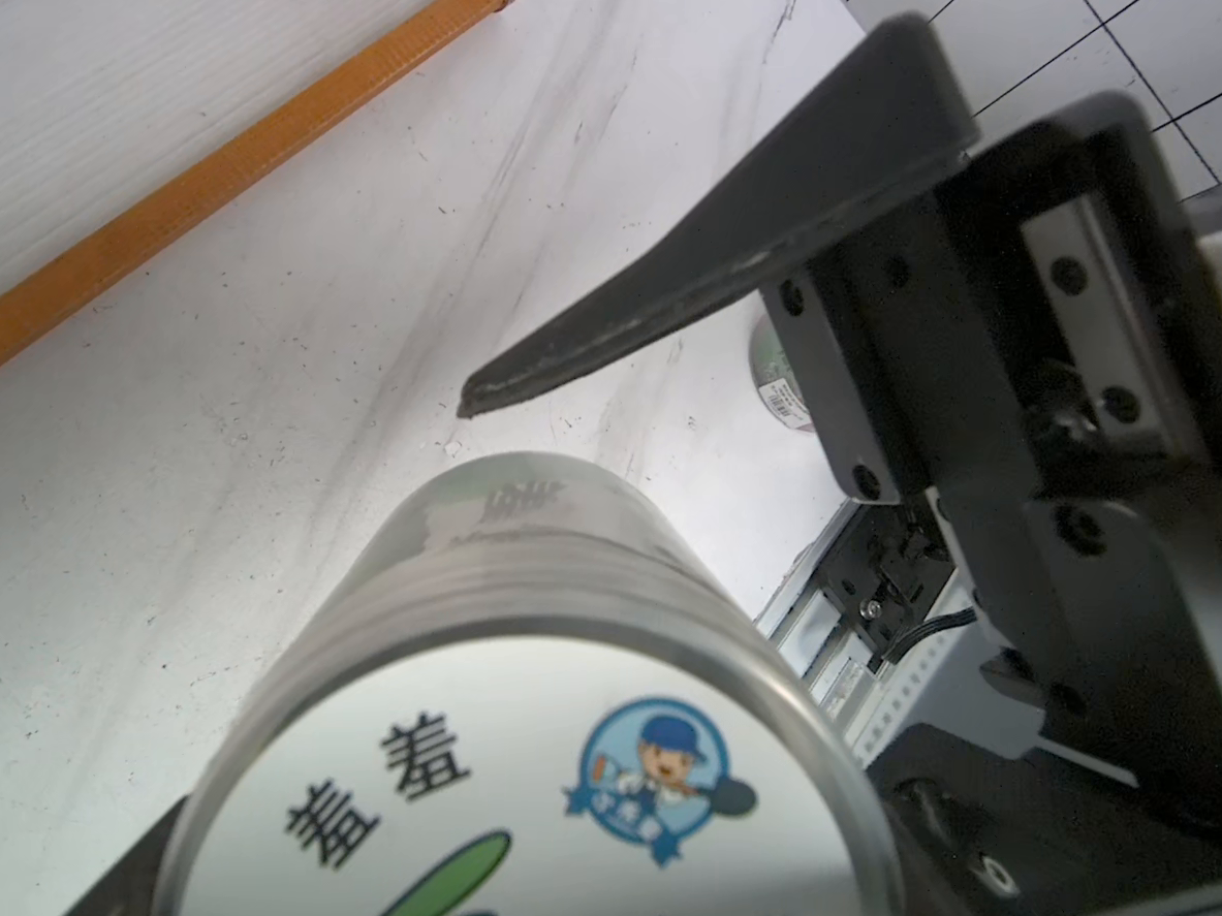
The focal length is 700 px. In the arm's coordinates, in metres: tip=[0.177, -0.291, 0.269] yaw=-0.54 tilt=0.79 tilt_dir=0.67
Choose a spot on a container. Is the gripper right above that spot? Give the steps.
Container: pixel (532, 819)
Spot straight below the gripper: (523, 818)
Gap right in the image ≈ -0.010 m
Gap up in the image ≈ 0.007 m
Image right, in the arm's axes = (cos(yaw), sin(yaw)) = (cos(-0.54), sin(-0.54)) = (0.858, -0.514)
Image up, in the arm's axes = (-sin(yaw), cos(yaw)) = (0.514, 0.858)
Move = gap right · image right + gap up · image up = -0.010 · (0.858, -0.514) + 0.007 · (0.514, 0.858) = (-0.005, 0.011) m
Goal = tip + move = (0.177, -0.291) + (-0.005, 0.011) = (0.172, -0.280) m
Distance to move = √((-0.005)² + 0.011²) = 0.012 m
Lined up (within 0.02 m)? 0.012 < 0.02, so yes
